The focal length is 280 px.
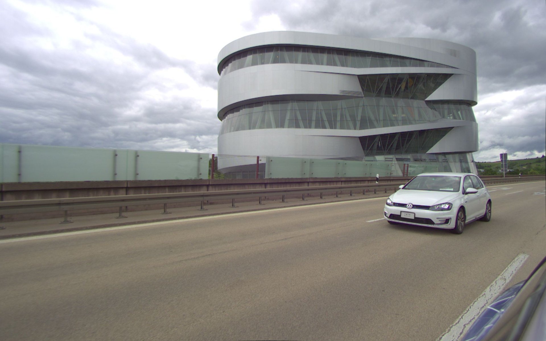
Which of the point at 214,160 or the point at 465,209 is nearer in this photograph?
the point at 465,209

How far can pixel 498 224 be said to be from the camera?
765 cm

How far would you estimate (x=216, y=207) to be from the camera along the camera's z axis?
1060 cm

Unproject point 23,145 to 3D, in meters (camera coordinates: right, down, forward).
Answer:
(-6.72, -0.59, 7.71)

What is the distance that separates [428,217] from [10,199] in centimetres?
1080

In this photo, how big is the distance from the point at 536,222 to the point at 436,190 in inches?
135

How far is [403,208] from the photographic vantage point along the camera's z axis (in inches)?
282

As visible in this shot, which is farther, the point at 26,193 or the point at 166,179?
the point at 166,179

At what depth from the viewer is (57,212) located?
8227mm

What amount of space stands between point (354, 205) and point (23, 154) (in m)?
11.3

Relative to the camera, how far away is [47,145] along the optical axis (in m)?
8.04

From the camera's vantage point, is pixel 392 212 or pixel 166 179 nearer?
pixel 392 212

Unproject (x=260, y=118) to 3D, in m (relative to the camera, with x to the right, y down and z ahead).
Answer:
(-1.93, -10.58, 63.94)

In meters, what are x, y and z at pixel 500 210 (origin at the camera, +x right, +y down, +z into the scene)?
(8.54, 1.55, 10.43)

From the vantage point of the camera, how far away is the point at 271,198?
13.5 meters

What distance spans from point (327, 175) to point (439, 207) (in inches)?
381

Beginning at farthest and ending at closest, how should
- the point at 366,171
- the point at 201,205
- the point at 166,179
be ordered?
1. the point at 366,171
2. the point at 201,205
3. the point at 166,179

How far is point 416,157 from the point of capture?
73.9 meters

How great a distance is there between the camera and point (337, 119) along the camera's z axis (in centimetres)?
6493

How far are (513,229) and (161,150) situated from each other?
34.9ft

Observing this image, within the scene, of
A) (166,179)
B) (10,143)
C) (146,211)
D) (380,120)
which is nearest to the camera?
(10,143)

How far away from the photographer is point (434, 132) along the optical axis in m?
74.3

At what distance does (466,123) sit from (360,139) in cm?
3574
